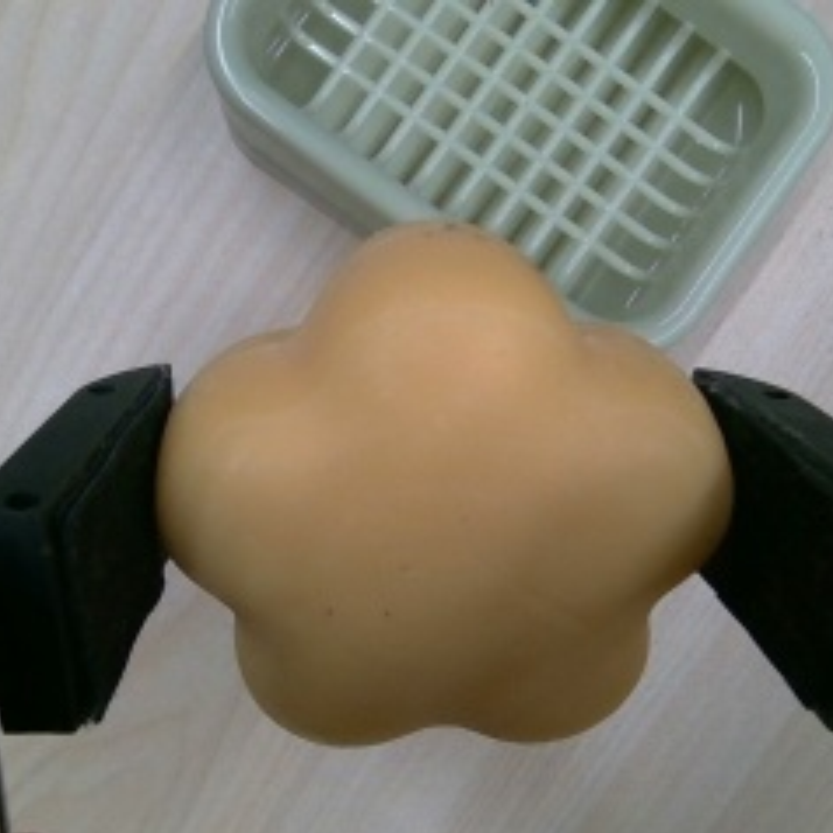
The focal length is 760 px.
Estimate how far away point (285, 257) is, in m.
0.190
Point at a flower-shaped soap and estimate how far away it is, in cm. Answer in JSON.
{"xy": [446, 477], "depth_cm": 6.9}
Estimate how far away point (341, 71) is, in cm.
17.2
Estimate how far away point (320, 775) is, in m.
0.192
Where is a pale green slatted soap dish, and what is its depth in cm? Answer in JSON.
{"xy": [607, 127], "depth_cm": 17.6}
